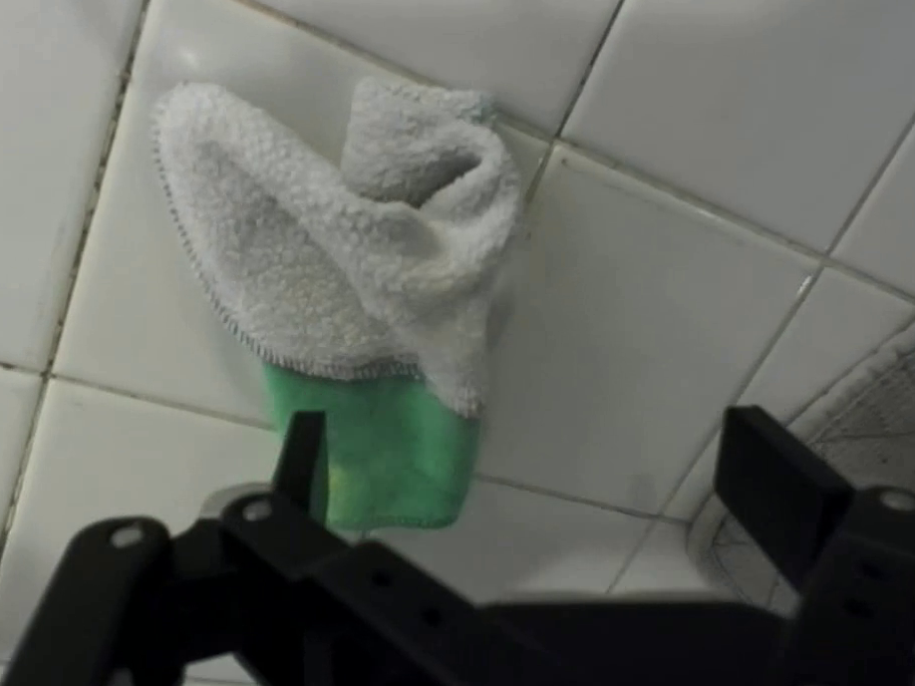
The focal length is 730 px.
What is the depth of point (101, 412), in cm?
21.2
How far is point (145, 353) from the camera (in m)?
0.207
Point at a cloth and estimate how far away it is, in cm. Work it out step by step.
Pixel: (348, 257)
Edge pixels: (167, 193), (502, 260)
Size in pixels = sqrt((502 - 167)^2 + (260 - 193)^2) = 342 px
Physical size: about 8.7 cm
Distance from the camera = focal length * physical size / size in pixels = 730 * 8.7 / 342 = 18.6 cm
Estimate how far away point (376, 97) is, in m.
0.188
